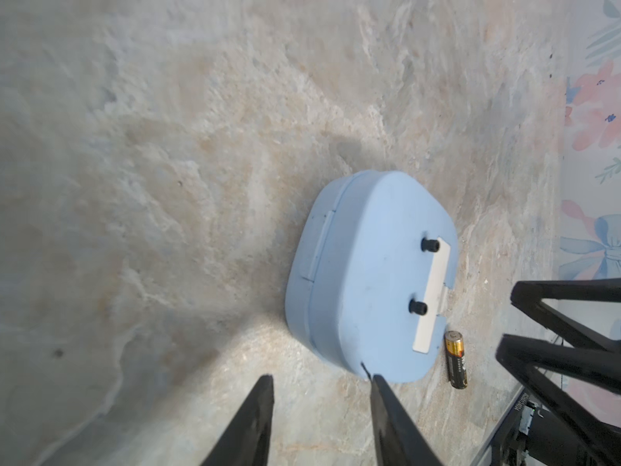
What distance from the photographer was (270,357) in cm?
12.2

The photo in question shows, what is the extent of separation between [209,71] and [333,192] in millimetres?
66

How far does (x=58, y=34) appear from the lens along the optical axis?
80mm

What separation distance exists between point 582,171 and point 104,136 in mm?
741

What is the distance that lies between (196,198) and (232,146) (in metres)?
0.03

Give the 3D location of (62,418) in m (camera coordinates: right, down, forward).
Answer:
(-0.075, 0.053, 0.082)

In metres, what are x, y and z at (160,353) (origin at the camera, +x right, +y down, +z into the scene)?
(-0.054, 0.041, 0.096)

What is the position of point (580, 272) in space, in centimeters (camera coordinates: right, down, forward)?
(55.7, 7.7, 50.8)

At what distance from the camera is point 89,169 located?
0.278ft

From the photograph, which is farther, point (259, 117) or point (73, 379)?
point (259, 117)

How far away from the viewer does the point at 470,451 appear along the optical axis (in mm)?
264

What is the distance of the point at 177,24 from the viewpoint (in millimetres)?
98

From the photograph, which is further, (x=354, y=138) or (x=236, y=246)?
(x=354, y=138)

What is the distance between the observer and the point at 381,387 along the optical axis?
0.267 ft

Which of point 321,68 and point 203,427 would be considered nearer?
point 203,427

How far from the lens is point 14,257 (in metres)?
0.08

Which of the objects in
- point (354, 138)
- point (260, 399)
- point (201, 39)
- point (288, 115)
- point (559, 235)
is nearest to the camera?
point (260, 399)

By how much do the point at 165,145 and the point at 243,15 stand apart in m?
0.06

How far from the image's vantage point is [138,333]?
0.09 metres

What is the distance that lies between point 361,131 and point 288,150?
0.05 metres

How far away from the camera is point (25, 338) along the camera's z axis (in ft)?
0.25

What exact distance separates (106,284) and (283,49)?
11.5 centimetres

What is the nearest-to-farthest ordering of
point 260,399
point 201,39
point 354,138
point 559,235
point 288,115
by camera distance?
point 260,399 < point 201,39 < point 288,115 < point 354,138 < point 559,235
